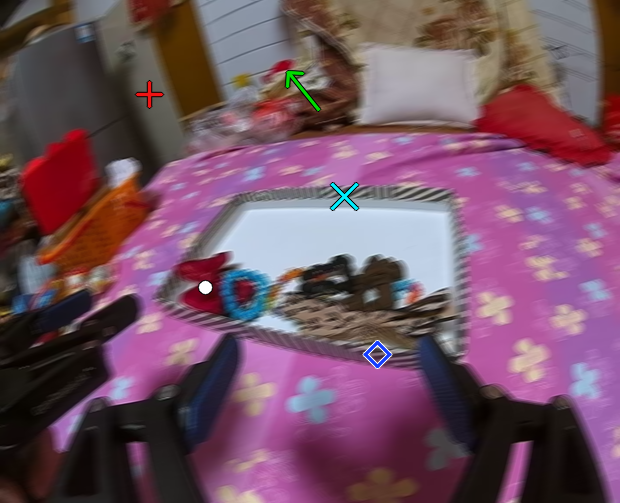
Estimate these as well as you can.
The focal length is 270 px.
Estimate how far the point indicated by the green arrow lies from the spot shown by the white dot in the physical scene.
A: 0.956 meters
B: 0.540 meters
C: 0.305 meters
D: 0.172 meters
A

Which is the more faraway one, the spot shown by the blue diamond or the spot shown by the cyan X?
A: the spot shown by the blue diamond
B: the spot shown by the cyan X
B

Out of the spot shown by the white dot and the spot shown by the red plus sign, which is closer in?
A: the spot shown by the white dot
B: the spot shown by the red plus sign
A

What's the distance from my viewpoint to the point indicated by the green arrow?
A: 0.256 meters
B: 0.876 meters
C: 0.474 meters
B

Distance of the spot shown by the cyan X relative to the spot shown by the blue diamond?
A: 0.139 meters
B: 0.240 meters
B

